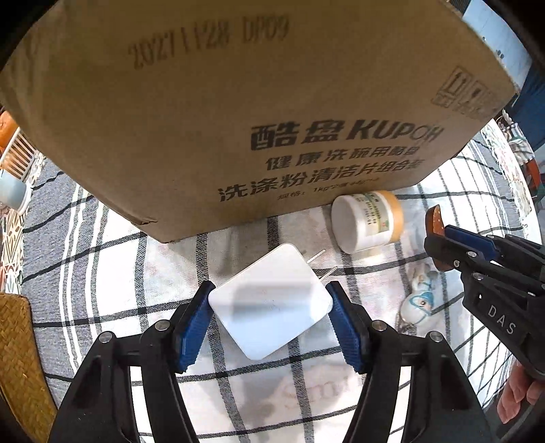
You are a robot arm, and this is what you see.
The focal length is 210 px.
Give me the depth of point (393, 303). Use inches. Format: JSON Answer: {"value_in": 5.5}
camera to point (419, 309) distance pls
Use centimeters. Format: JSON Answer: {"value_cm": 11.6}
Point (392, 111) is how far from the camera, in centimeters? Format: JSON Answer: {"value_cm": 5.8}
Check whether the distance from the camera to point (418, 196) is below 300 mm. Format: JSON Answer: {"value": true}
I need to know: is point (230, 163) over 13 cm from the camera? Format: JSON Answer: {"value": false}
